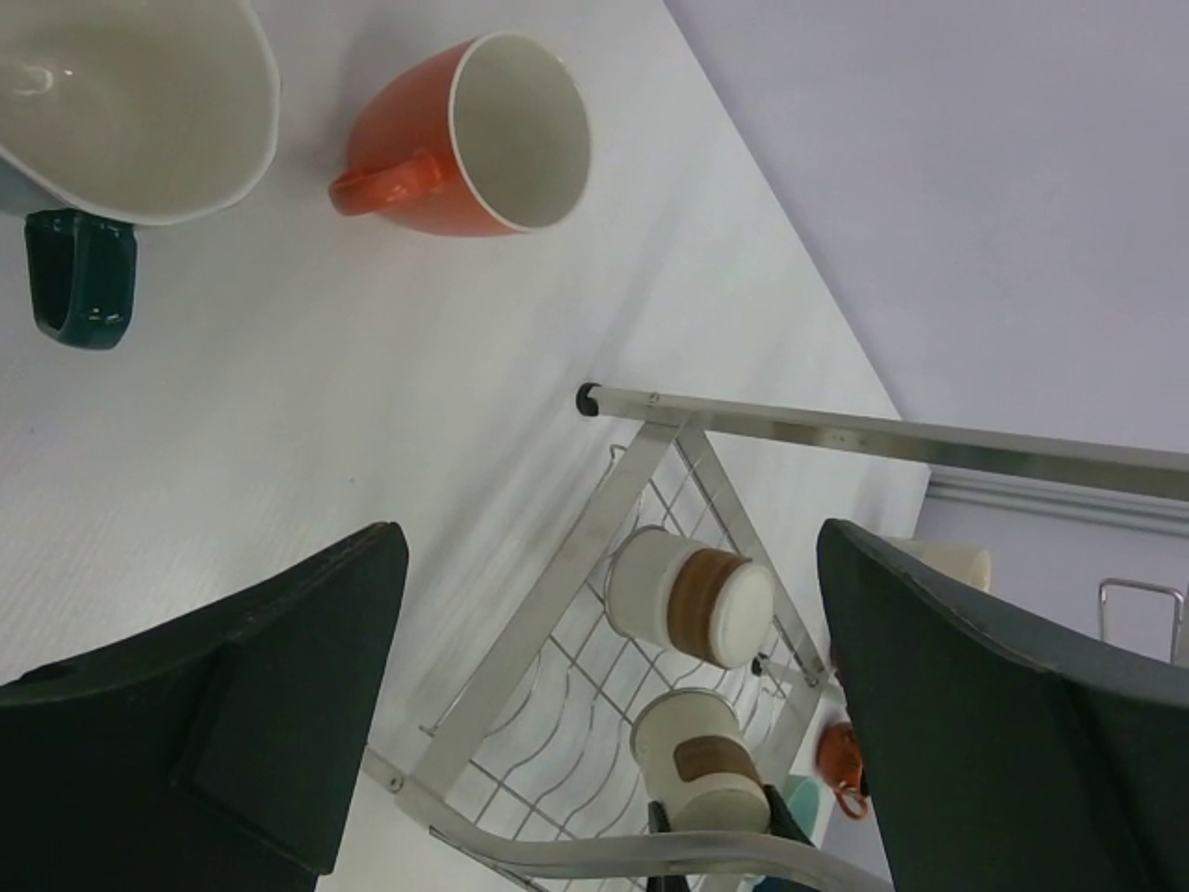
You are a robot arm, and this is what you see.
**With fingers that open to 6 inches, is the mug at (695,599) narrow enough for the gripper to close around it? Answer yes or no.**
Yes

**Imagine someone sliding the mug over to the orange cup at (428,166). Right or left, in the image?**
left

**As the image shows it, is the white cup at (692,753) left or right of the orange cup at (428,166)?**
right

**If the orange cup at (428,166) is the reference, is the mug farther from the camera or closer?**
farther

